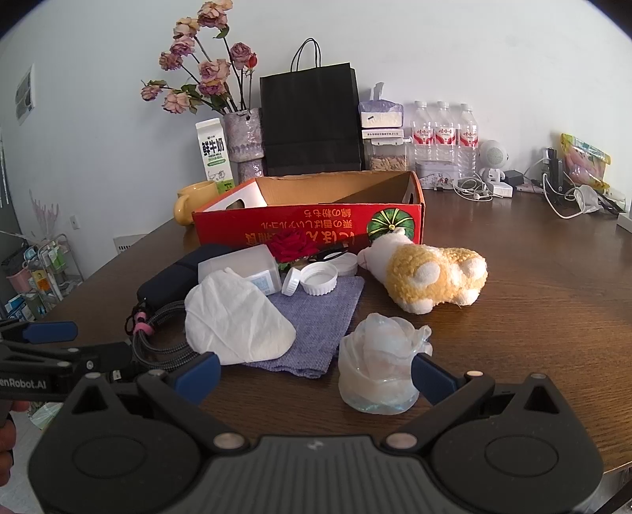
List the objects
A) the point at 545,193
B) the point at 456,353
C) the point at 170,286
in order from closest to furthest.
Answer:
the point at 456,353 → the point at 170,286 → the point at 545,193

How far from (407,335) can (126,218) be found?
138.3 centimetres

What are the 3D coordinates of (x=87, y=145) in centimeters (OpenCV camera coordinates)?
(-110.7, -67.3, 96.6)

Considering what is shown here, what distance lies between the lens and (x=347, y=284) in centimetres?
31.3

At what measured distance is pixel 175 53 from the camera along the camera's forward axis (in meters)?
0.483

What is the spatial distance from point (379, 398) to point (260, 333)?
0.114 metres

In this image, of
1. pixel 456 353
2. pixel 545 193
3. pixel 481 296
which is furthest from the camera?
pixel 545 193

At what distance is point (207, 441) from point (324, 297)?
0.812 ft

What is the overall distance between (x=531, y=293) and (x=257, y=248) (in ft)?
1.043

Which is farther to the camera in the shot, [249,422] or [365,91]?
[365,91]

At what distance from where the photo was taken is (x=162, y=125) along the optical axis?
2.803ft

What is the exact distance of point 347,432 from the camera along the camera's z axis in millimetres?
172

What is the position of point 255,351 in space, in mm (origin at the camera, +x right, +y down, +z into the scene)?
(-48, 52, 225)

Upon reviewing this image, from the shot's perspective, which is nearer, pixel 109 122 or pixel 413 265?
pixel 413 265

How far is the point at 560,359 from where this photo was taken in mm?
183

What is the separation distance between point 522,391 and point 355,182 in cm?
52.6

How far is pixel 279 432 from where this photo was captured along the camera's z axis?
17.8 centimetres

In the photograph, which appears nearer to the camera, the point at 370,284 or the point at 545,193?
the point at 370,284

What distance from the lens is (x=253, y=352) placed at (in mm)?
224

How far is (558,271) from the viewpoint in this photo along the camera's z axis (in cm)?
29.6

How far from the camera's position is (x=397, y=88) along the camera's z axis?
2.118 ft

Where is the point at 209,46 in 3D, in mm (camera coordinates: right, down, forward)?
(-350, -775, 667)

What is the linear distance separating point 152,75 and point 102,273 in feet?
2.736
